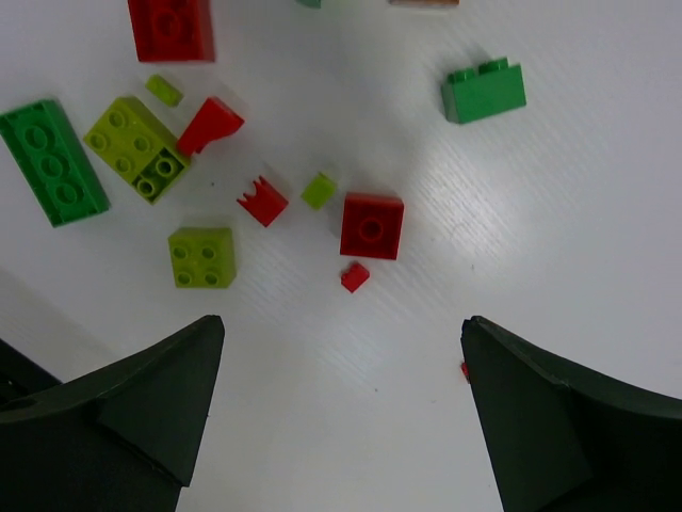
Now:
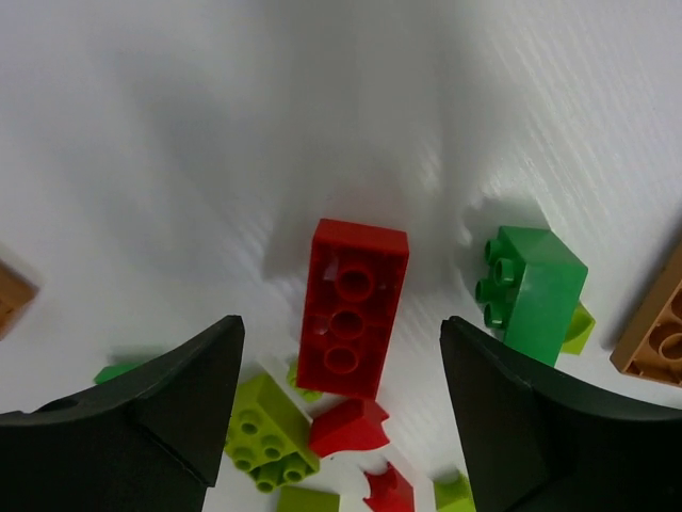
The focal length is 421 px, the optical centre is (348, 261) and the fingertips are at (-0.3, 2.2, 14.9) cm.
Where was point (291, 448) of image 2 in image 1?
[159, 144]
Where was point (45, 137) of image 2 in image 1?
out of view
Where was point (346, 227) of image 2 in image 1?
out of view
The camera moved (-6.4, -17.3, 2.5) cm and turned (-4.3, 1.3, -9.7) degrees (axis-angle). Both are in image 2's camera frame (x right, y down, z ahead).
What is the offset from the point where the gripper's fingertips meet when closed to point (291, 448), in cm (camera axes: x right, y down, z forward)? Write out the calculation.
Same point in image 1: (159, 144)
Lens distortion: small
Without the rotation = (159, 144) rotated by (4.3, -1.3, 9.7) degrees = (168, 75)
Shift in y = 75 − 448 = -373 px
Pixels from centre = 75 − 261 = -186 px
Depth = (focal length × move down − pixels from centre × move ahead) ÷ shift = (421 × (-17.3) − (-186) × 2.5) ÷ (-373) = (-7283.3 − (-465)) ÷ (-373) = -6818.3 ÷ (-373) = 18.3 cm
Right of the camera = (x − centre x) × depth ÷ focal length = (291 − 348) × 18.3 ÷ 421 = -2.5 cm
Down from the camera = (y − centre y) × depth ÷ focal length = (448 − 261) × 18.3 ÷ 421 = 8.1 cm
Offset = (right, down, depth) − fingertips = (-2.5, 8.1, 18.3) − (-0.3, 2.2, 14.9) = (-2.2, 5.9, 3.4) cm
Would the fingertips close on that exact spot? no
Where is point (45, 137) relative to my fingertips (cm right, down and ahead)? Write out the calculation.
Same point in image 1: out of view, so can't triangulate
Estimated depth ≈ 14.8 cm
Right of the camera ≈ -10.8 cm
Down from the camera ≈ -4.4 cm
Offset = (right, down, depth) − fingertips = (-10.8, -4.4, 14.8) − (-0.3, 2.2, 14.9) = (-10.5, -6.6, -0.1) cm
Would the fingertips close on that exact spot? no
